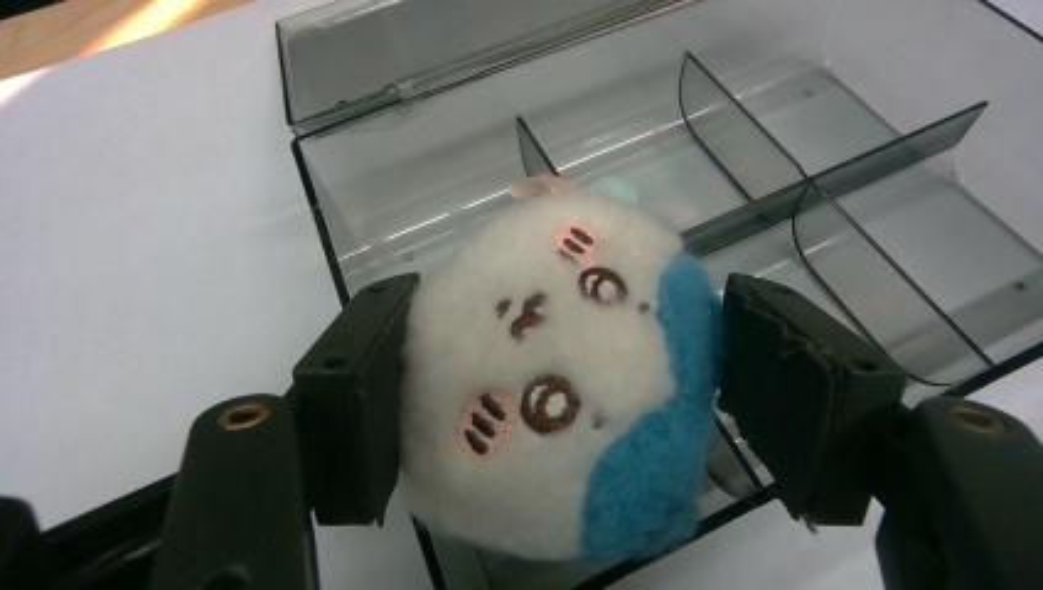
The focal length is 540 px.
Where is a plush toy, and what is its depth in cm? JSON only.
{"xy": [562, 345], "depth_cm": 7.3}
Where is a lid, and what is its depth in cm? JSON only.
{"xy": [370, 55], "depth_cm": 22.1}
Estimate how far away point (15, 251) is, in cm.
18.6
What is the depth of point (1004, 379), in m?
0.137
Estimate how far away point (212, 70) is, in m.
0.226
